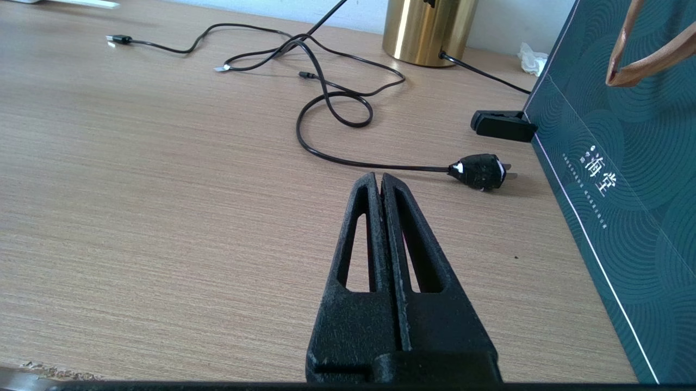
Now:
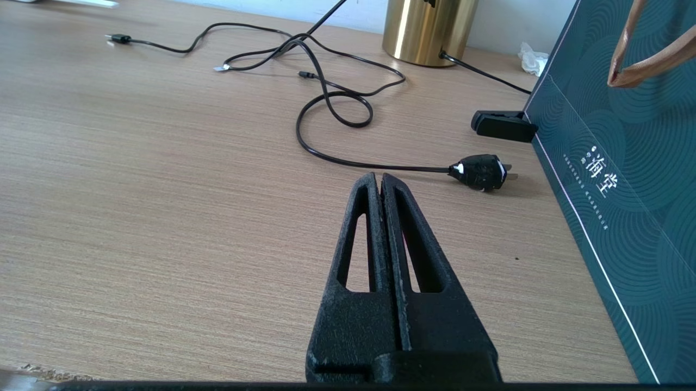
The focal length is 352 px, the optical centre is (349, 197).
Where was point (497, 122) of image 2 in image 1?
[497, 122]
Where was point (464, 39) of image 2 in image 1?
[463, 39]
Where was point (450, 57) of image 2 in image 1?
[450, 58]
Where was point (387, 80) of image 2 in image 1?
[387, 80]
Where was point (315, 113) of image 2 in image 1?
[315, 113]
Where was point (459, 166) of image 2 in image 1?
[458, 165]
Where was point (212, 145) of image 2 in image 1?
[212, 145]
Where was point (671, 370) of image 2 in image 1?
[669, 368]
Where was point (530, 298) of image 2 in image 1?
[529, 296]
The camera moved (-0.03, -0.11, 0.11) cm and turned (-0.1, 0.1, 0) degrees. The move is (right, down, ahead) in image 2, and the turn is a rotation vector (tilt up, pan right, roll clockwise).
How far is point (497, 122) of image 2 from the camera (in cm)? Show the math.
Same point in image 1: (497, 122)
Lens distortion: small
Corrected for the turn = (497, 122) rotated by (0.1, -0.1, 0) degrees = (496, 121)
Disparity in x = 496 - 497 = -1 px, too small to triangulate
Depth by eye: about 38.1 cm
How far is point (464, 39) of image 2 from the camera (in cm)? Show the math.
Same point in image 1: (463, 39)
Lens distortion: small
Corrected for the turn = (463, 39) rotated by (0.1, -0.1, 0) degrees = (462, 38)
Disparity in x = 462 - 464 = -2 px, too small to triangulate
Depth by eye: about 50.9 cm
